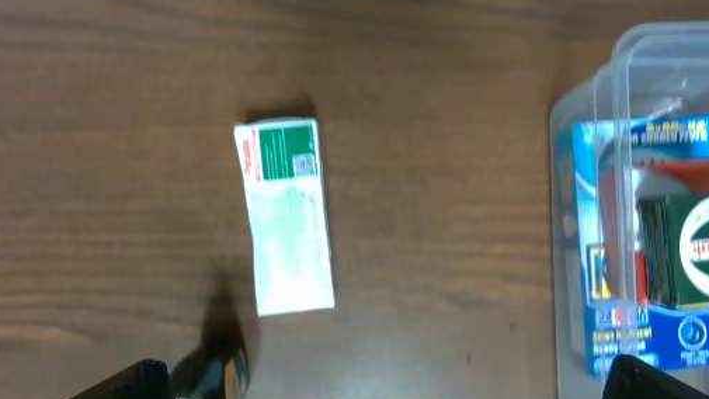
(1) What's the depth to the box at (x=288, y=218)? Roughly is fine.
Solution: The box at (x=288, y=218) sits about 29 centimetres away.
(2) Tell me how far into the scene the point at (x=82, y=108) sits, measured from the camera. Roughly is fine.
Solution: It's 32 centimetres away.
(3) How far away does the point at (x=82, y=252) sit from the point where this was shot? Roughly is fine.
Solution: 31 centimetres, roughly.
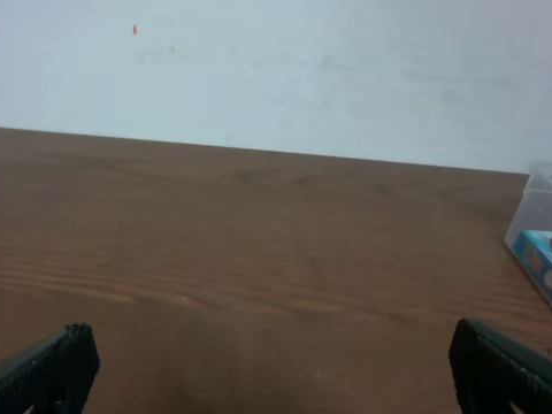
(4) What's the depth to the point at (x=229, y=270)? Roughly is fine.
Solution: The point at (x=229, y=270) sits about 36 centimetres away.
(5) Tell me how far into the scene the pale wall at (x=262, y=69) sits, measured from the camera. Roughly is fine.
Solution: It's 55 centimetres away.
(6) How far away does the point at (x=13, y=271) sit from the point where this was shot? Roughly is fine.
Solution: 33 centimetres, roughly.
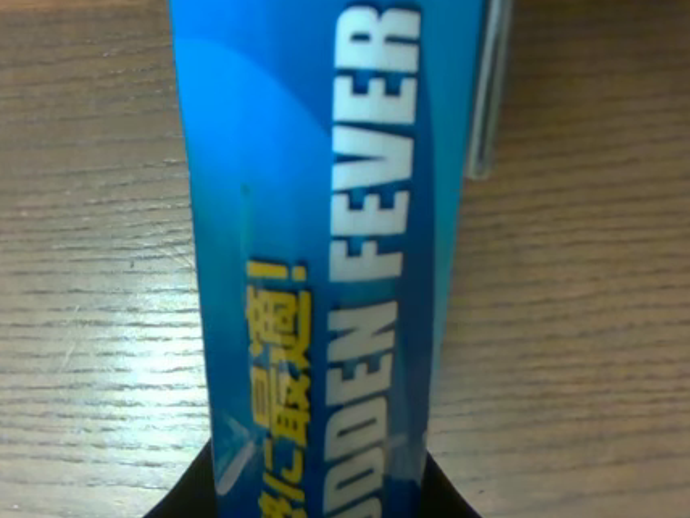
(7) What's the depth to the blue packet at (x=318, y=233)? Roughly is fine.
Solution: The blue packet at (x=318, y=233) sits about 5 centimetres away.
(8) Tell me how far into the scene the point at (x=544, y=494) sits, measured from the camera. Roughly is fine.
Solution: It's 17 centimetres away.
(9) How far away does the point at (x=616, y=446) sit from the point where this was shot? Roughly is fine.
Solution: 16 centimetres, roughly.
